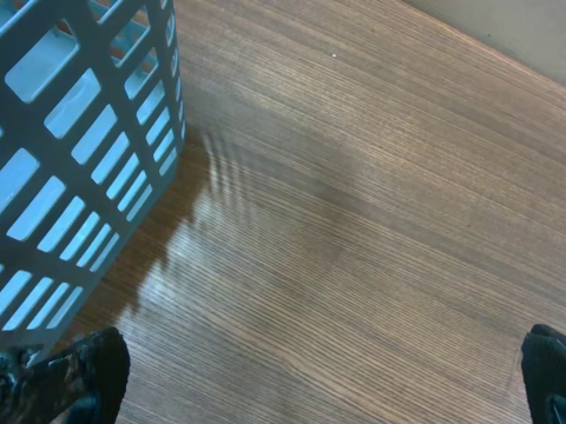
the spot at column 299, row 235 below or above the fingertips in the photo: Above
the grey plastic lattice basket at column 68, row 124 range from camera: 14.4 centimeters
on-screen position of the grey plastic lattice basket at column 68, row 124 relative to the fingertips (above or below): Above
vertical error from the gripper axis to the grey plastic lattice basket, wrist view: 3.9 centimeters up
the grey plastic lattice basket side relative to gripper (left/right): Left
